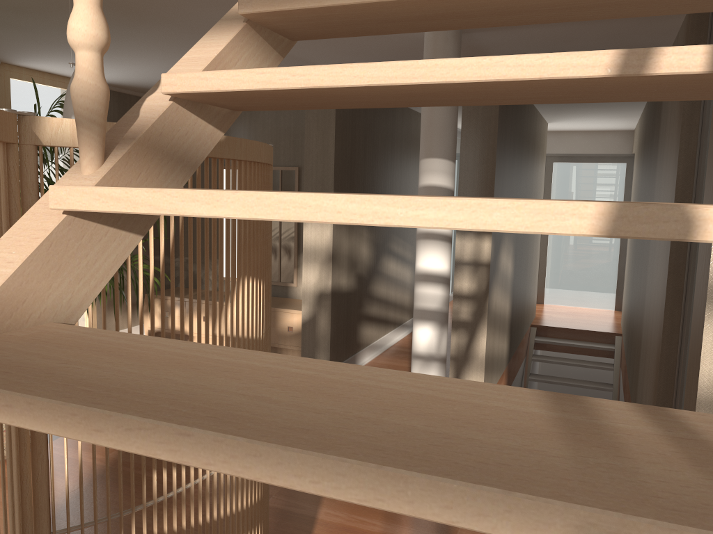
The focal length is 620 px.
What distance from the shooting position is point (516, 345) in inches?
242

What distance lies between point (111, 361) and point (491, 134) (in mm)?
3892

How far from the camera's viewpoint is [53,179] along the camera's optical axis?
5137mm

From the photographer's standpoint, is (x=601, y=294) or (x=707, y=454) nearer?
(x=707, y=454)

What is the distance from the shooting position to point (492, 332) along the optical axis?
181 inches

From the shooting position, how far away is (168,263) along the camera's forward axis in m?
6.56

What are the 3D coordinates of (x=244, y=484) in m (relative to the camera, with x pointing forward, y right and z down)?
(1.58, -0.29, 0.56)

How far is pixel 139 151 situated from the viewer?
0.90m

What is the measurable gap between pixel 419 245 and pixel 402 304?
3.12 m

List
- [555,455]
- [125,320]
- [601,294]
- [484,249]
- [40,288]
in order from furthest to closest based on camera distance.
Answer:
[601,294] > [125,320] > [484,249] > [40,288] > [555,455]

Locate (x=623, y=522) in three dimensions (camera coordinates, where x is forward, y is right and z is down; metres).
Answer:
(0.34, 0.15, 0.14)

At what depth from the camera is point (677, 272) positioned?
9.37ft

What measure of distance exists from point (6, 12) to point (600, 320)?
22.6ft

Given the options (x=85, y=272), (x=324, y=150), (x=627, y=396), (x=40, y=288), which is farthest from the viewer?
(x=627, y=396)

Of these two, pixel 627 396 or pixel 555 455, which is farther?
pixel 627 396

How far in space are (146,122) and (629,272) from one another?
6.27 m

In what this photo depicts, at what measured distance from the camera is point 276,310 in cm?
554

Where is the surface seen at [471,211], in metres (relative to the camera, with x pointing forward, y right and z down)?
(0.56, 0.10, -0.05)

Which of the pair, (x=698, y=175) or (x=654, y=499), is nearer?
(x=654, y=499)

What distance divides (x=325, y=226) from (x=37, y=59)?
2.40 metres

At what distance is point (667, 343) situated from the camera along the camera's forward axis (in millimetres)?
2904

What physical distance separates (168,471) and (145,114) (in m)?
2.81

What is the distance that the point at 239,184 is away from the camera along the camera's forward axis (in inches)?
57.5
